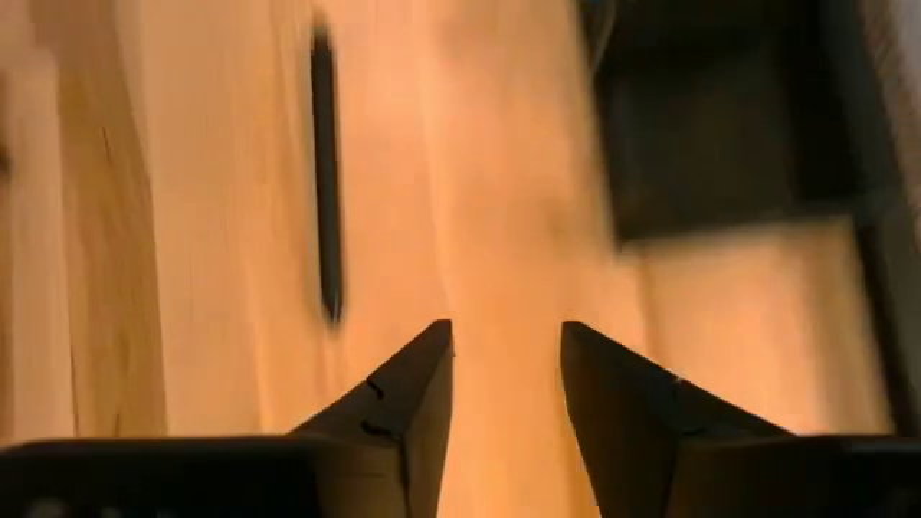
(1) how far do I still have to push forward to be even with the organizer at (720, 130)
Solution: 12.5 cm
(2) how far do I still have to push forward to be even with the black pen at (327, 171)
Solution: 11.8 cm
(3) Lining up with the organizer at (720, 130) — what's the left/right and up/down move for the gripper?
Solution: 10.4 cm to the right / 3.6 cm up
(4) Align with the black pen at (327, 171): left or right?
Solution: left
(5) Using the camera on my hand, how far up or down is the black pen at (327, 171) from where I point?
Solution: 1.8 cm up
